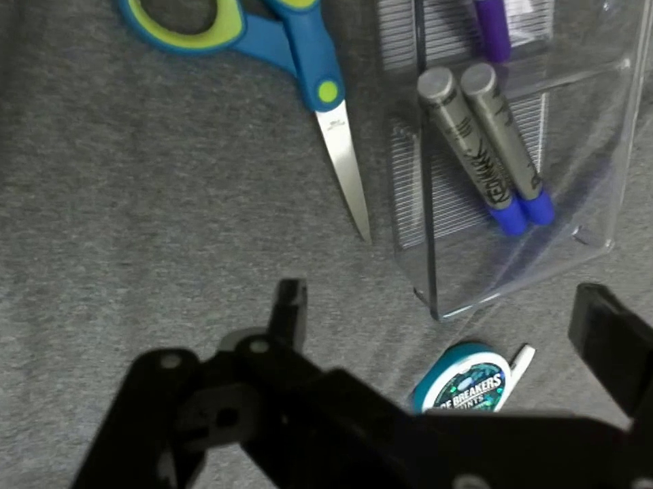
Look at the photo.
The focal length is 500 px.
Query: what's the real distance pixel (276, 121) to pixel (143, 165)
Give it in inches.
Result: 2.6 inches
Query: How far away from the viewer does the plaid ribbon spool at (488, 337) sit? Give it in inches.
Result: plaid ribbon spool not found
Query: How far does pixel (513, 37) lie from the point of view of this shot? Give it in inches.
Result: 10.8 inches
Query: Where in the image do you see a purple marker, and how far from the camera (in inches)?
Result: (494, 30), 9.6 inches
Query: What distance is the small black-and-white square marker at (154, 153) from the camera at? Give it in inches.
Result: no small black-and-white square marker in this image
